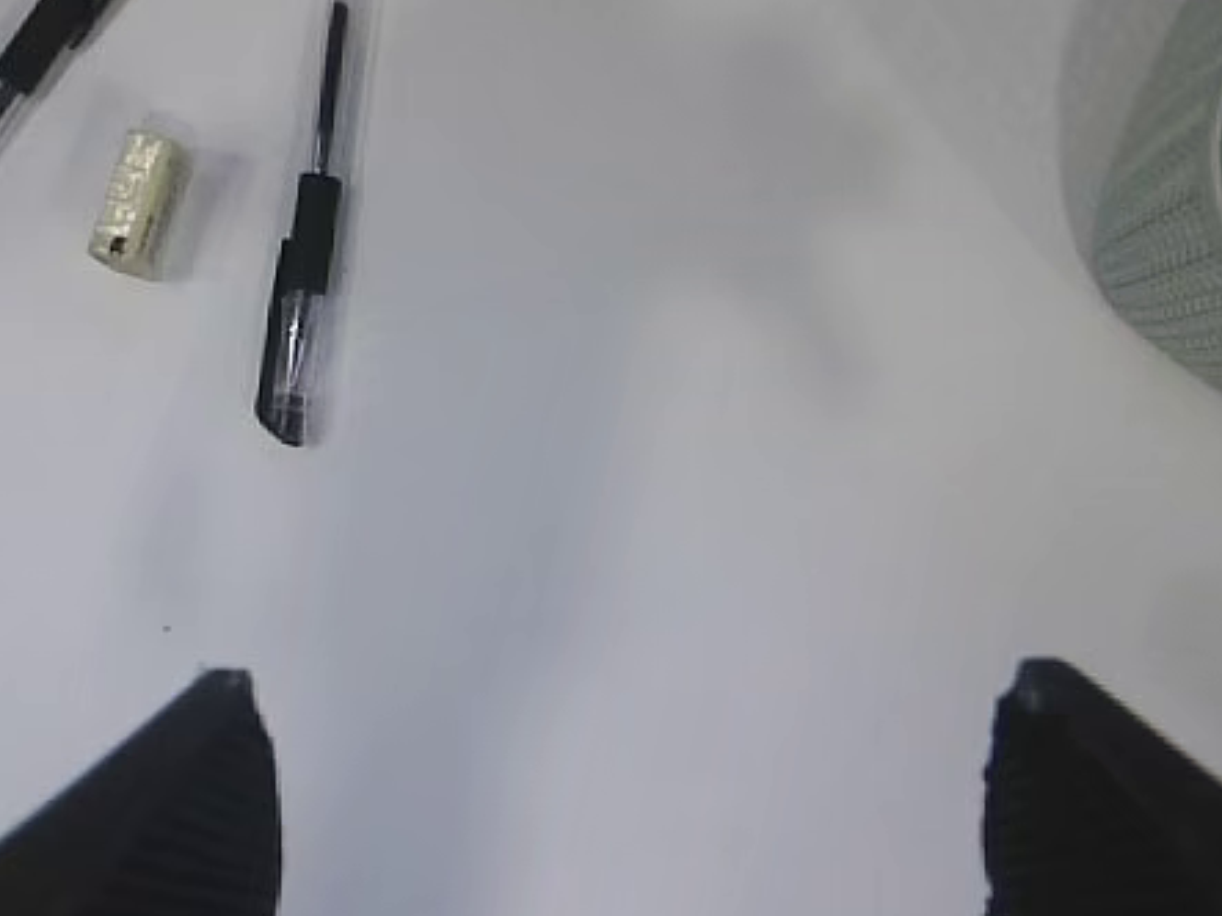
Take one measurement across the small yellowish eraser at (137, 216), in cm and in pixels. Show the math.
Physical size ≈ 3.4 cm
Endpoints: (122, 271), (160, 136)
Size in the image = √((160 − 122)² + (271 − 136)²) = 140 px
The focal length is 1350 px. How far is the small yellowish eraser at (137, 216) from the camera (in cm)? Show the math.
Depth = focal length × physical size / size in the image = 1350 × 3.4 / 140 = 32.8 cm
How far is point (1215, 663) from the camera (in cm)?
35.6
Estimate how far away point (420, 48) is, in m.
0.354
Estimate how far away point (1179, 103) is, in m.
0.308
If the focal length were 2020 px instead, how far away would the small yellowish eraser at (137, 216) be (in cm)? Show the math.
Depth = focal length × physical size / size in the image = 2020 × 3.4 / 140 = 49.1 cm
